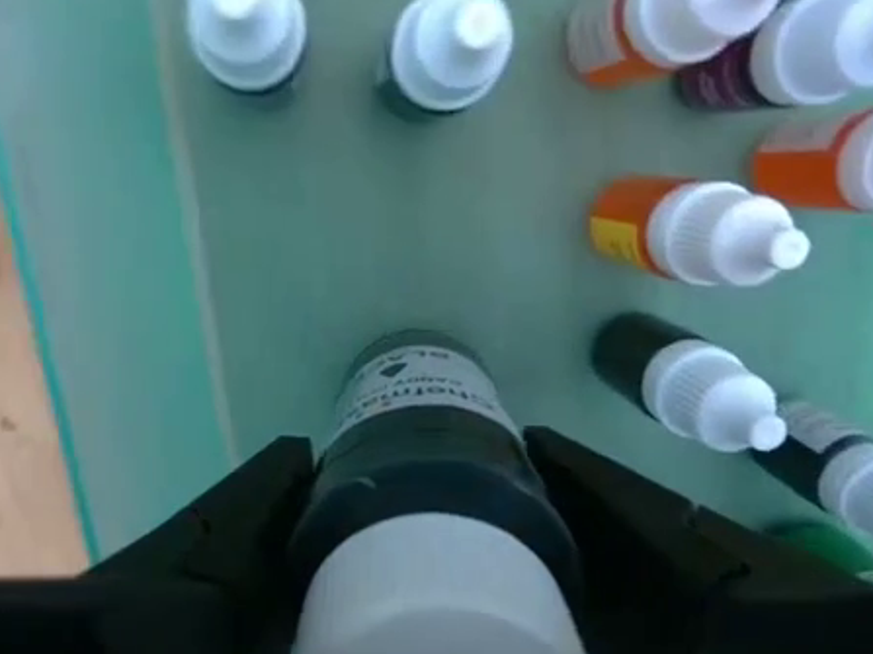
In this image, how far are the gripper's fingertips from the bottle seen at [704, 233]? No need to be exact. Say it as you would aloud.
Six centimetres.
